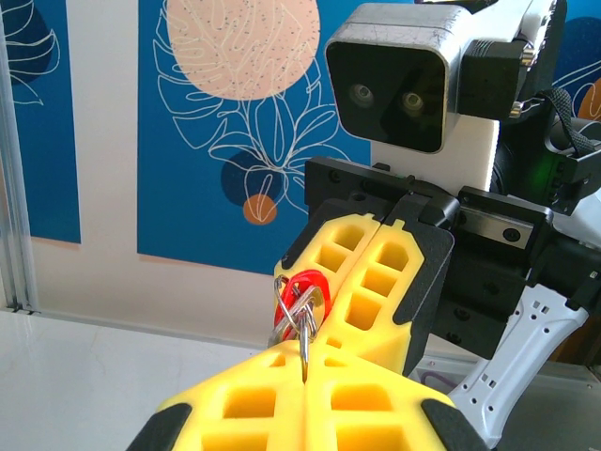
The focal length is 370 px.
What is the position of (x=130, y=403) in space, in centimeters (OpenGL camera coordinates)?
(-26.2, -27.3, -56.0)

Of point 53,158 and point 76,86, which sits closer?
point 76,86

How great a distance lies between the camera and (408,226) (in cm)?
13.2

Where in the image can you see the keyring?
(302, 319)

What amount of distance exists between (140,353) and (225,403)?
67.7cm

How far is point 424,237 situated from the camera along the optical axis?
128 millimetres

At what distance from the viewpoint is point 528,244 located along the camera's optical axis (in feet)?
0.453

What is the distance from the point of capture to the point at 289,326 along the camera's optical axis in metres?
0.096

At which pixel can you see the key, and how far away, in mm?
(310,284), 105 mm

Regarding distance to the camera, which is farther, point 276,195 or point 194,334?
point 194,334

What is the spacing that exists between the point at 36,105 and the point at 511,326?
79.6 cm

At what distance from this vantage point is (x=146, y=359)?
2.120 ft

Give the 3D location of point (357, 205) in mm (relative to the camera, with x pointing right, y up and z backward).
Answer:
(22, 8, -147)

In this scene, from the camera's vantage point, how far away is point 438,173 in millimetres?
156

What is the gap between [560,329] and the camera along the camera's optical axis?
413mm

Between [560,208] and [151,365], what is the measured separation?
25.15 inches

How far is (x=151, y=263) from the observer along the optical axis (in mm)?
732

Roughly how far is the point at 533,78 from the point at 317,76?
453 mm

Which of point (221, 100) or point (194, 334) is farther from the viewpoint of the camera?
point (194, 334)
